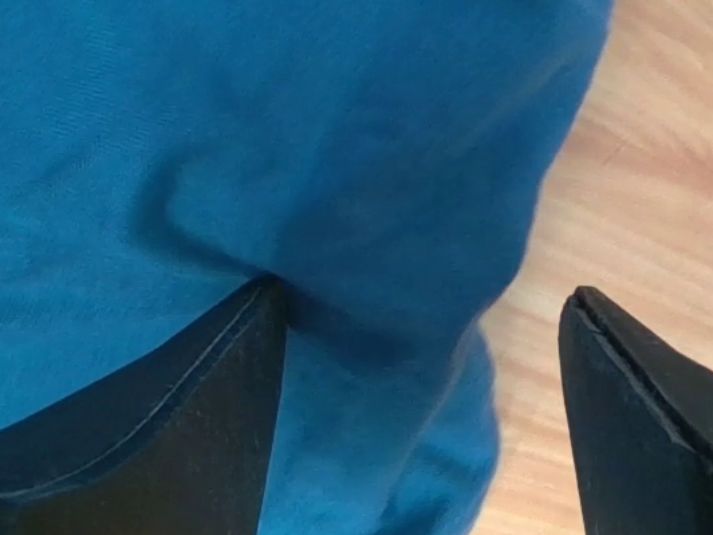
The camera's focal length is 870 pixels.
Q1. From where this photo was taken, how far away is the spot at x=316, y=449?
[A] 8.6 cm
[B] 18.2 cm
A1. B

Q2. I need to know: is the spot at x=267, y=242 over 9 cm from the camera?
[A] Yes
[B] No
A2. A

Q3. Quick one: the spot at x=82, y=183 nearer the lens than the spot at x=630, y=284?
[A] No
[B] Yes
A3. B

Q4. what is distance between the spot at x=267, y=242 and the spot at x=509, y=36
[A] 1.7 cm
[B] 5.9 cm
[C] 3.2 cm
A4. B

